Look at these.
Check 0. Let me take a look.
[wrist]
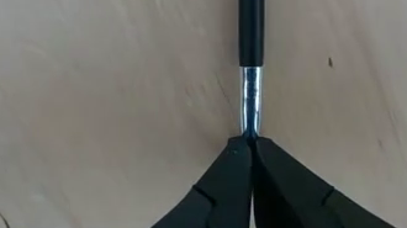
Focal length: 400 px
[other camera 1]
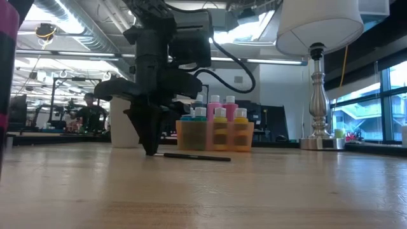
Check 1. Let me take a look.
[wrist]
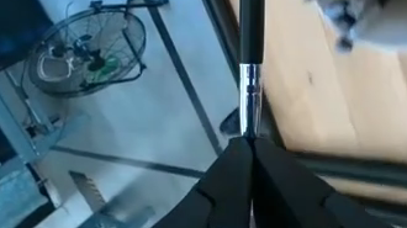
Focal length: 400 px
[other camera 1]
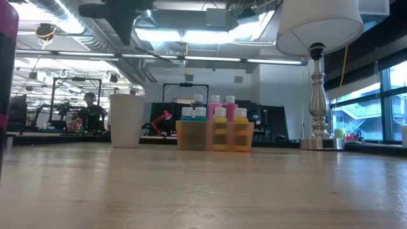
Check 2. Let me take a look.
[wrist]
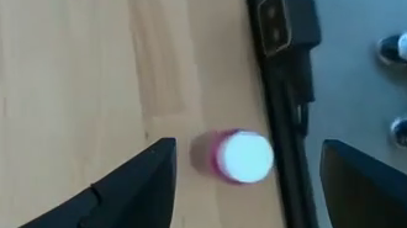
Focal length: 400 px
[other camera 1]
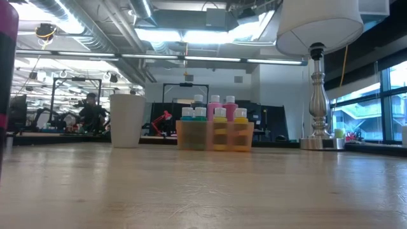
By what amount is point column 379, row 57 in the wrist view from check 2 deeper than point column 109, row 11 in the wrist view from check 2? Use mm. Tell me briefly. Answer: 972 mm.
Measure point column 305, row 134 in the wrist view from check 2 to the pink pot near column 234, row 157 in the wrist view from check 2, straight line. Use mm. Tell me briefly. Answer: 126 mm
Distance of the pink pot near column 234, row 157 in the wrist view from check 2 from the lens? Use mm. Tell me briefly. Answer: About 214 mm.
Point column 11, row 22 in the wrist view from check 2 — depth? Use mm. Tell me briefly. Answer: Estimated at 291 mm.
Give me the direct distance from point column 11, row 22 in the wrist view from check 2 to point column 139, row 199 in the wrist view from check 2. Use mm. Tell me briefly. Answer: My estimate is 267 mm.
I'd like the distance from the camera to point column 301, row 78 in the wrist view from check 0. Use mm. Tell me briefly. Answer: Depth: 105 mm.
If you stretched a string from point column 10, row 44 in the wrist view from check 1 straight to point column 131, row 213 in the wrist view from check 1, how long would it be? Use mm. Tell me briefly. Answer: Close to 1798 mm.
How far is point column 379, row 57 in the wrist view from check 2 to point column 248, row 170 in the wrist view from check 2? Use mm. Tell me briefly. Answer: About 1217 mm apart.
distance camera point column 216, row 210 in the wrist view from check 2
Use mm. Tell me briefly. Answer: About 308 mm from the camera.
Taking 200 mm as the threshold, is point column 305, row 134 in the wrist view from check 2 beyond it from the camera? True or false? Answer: true
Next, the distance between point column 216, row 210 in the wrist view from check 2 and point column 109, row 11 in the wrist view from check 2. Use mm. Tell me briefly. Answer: ~173 mm
